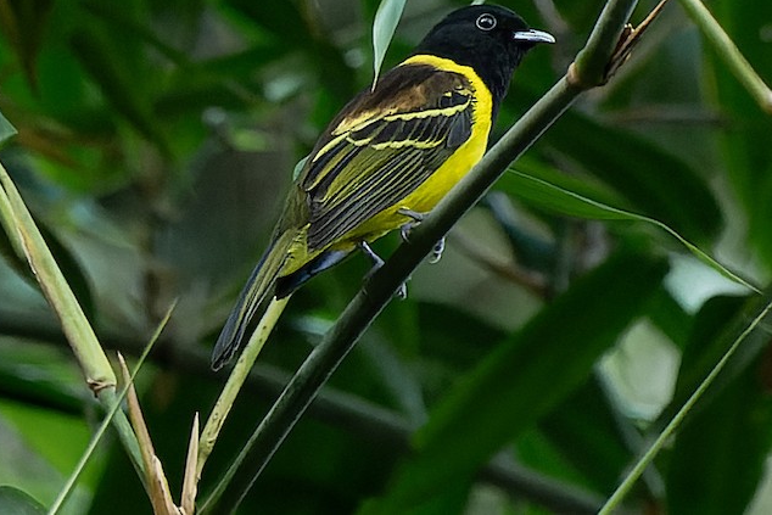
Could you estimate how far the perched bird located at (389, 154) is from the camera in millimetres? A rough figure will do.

764 mm

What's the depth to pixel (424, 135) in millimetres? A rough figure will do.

777 mm

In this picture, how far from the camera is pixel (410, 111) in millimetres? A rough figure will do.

787 mm

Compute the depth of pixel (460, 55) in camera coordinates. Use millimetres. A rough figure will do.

817 mm

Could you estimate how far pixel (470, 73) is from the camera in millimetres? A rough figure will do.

820 mm

